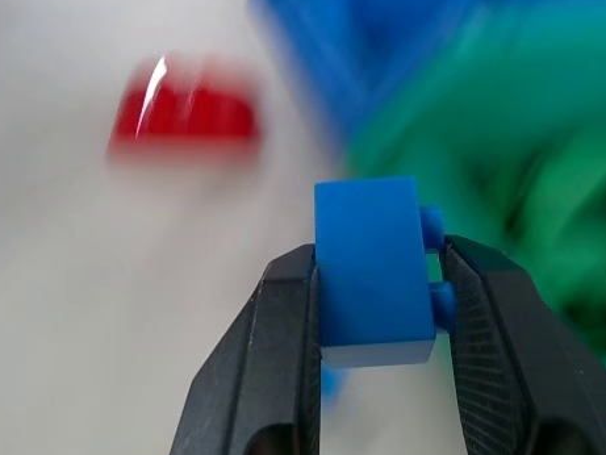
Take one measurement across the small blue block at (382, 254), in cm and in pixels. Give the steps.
True size ≈ 3.5 cm
Edge pixels: (377, 179), (390, 365)
Size in the image = √((390 - 377)² + (365 - 179)²) = 186 px
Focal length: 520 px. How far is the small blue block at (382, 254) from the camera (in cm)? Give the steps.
Distance = focal length × true size / size in the image = 520 × 3.5 / 186 = 9.8 cm
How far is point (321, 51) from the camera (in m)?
0.21
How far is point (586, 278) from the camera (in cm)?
17.4
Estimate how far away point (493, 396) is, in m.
0.07
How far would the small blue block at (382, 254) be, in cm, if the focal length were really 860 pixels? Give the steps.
Distance = focal length × true size / size in the image = 860 × 3.5 / 186 = 16.2 cm
